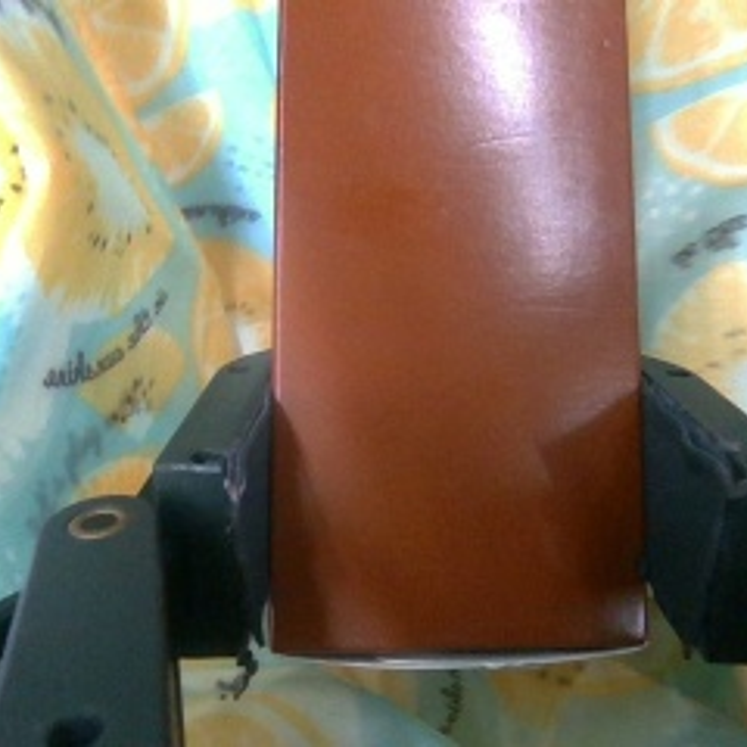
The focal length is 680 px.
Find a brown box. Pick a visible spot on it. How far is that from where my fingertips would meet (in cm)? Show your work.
Where the fingertips would meet: at (435, 412), depth ≈ 11.2 cm
Brown box: at (459, 518), depth ≈ 8.0 cm
Ahead = object depth - fingertip depth = 8.0 - 11.2 = -3.2 cm
Right of the fingertips ≈ 0.0 cm
Down from the fingertips ≈ 1.1 cm
Distance = sqrt(ahead^2 + right^2 + down^2) = sqrt((-3.2)^2 + 0.0^2 + 1.1^2) = 3.4 cm
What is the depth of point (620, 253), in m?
0.085
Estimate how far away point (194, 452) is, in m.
0.070
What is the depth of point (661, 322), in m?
0.123
